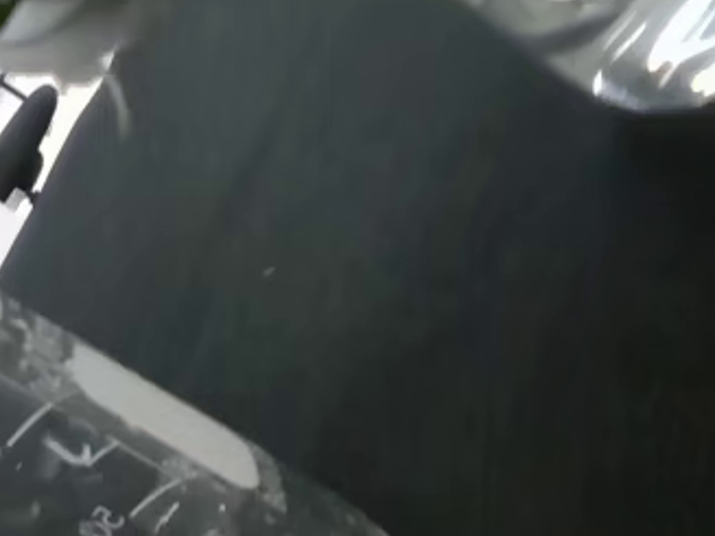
Pixel (663, 375) lies at roughly 11.9 cm from the camera.
Pixel (532, 462) lies at roughly 12.8 cm from the camera.
Looking at pixel (416, 388) and pixel (633, 504), what sits nearer the lens is pixel (633, 504).
